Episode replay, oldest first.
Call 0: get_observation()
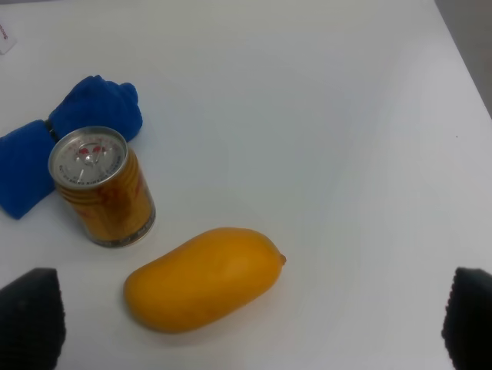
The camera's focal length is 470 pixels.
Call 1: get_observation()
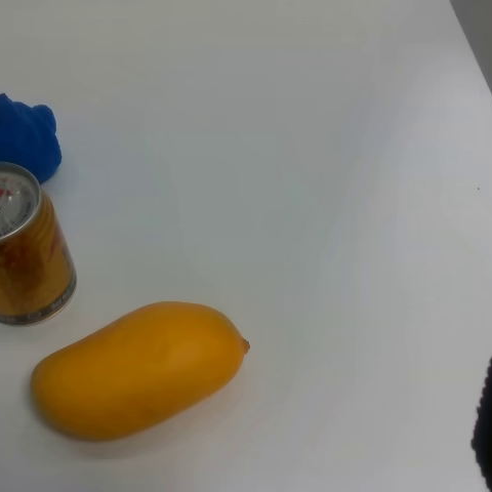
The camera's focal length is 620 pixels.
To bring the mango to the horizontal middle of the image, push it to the right.
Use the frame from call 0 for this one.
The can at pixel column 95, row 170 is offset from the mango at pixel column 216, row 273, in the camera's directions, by 0.092 m to the left, 0.076 m up and 0.007 m forward.
